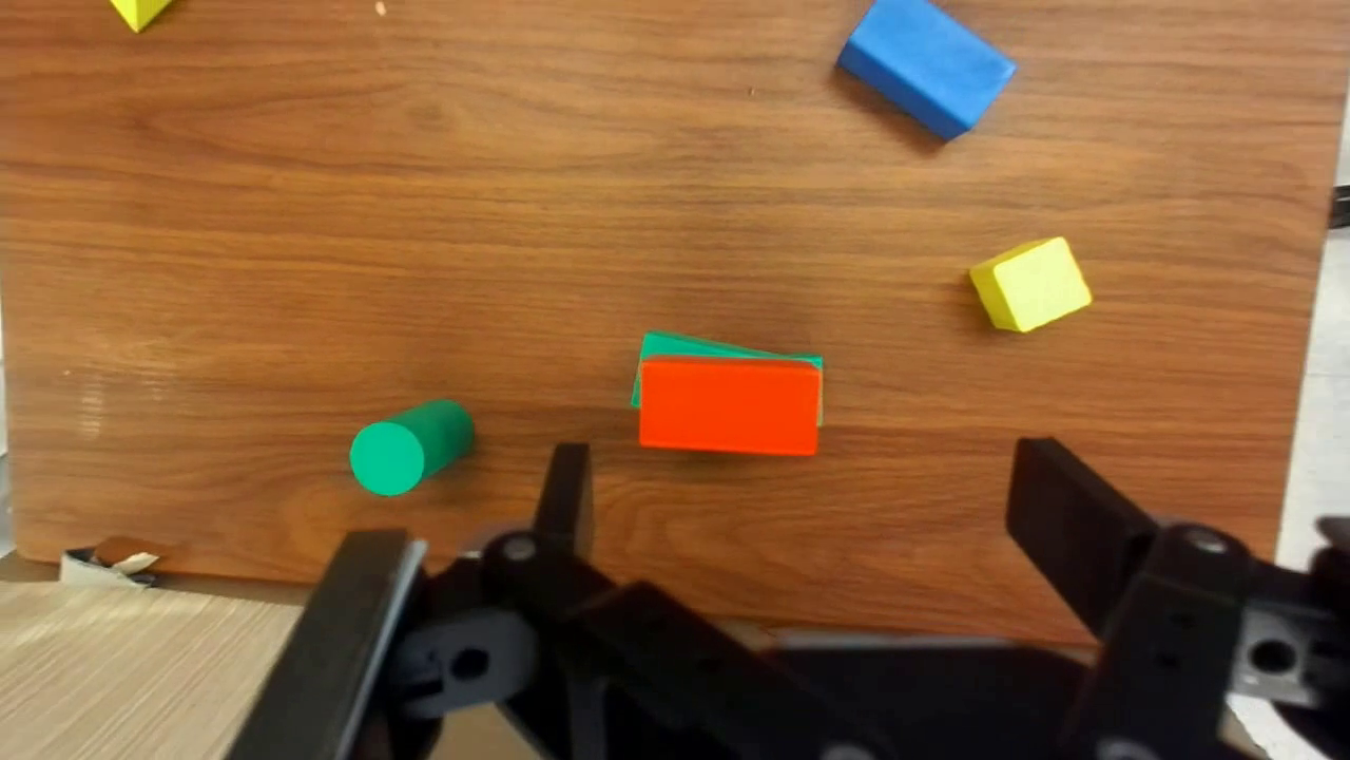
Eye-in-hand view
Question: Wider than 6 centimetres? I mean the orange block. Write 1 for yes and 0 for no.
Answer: 0

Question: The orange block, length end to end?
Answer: ~6 centimetres

